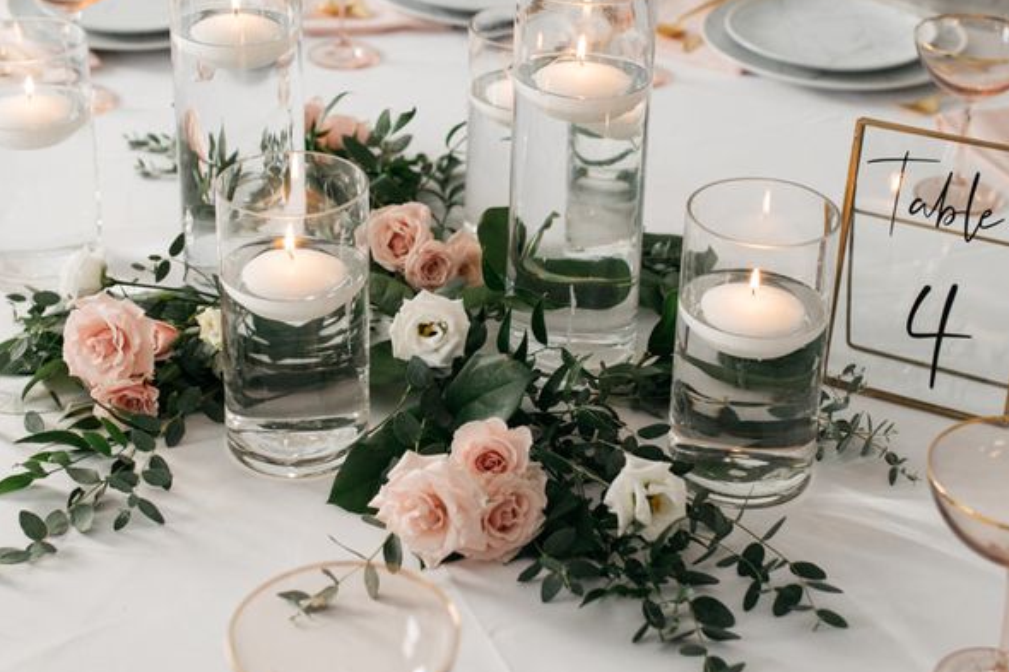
As for the white dinner plate @ column 808, row 74 and the table number sign, the farther away is the white dinner plate.
A string stretched from the table number sign @ column 938, row 269 to the white dinner plate @ column 808, row 74 would measure 0.58 meters.
The greenery garland has a depth from the camera of 1.56 meters.
